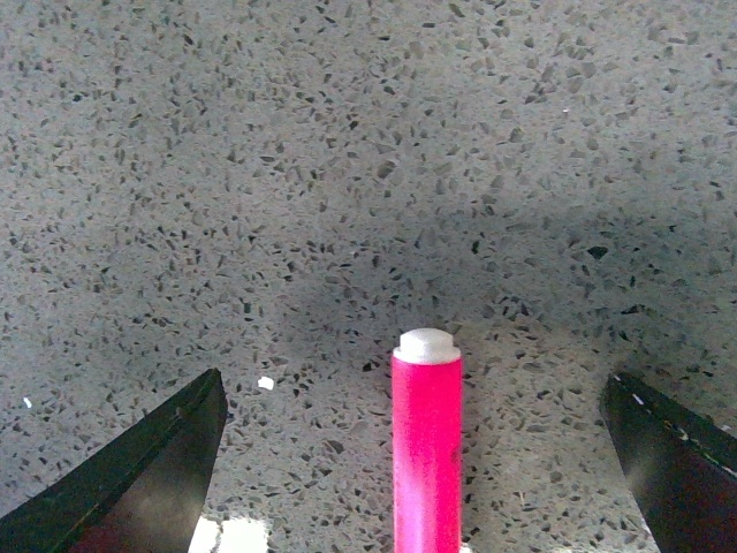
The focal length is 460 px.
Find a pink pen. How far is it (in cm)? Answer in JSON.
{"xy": [426, 360], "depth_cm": 9.4}
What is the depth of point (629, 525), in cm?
9.9
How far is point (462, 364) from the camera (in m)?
0.105
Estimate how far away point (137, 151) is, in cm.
11.9
